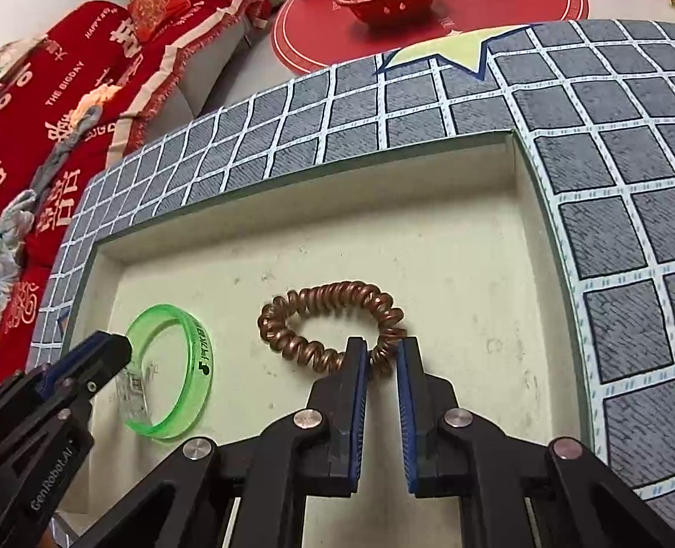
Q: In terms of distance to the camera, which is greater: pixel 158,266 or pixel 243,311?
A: pixel 158,266
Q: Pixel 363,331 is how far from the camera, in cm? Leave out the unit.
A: 14.8
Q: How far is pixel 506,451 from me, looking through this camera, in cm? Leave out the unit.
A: 6.1
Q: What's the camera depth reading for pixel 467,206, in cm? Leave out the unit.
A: 15.2
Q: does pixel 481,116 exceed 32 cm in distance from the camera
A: No.
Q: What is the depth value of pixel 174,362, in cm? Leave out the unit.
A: 18.6
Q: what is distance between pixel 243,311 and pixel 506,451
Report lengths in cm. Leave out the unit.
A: 14.5
